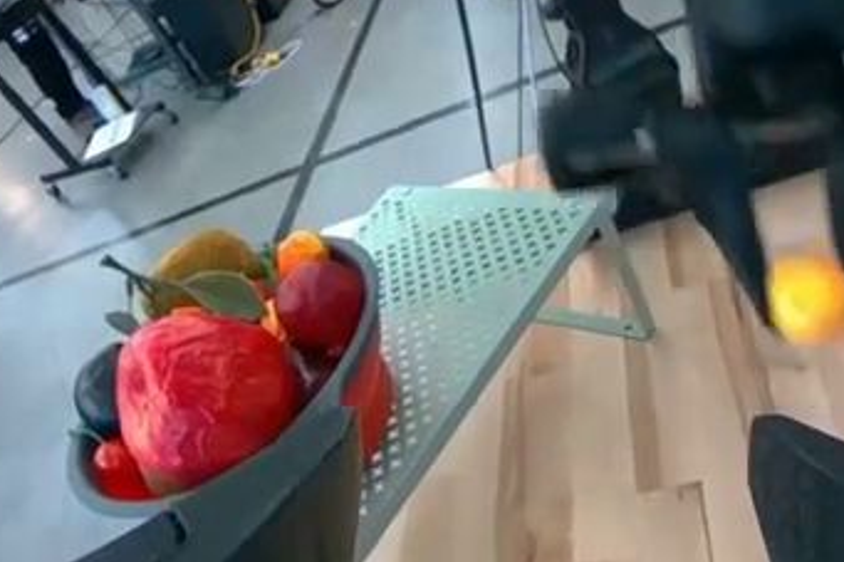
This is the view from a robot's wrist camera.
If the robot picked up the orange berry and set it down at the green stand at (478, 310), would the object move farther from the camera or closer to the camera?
Farther
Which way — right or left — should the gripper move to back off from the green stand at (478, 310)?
Right
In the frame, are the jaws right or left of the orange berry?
Left
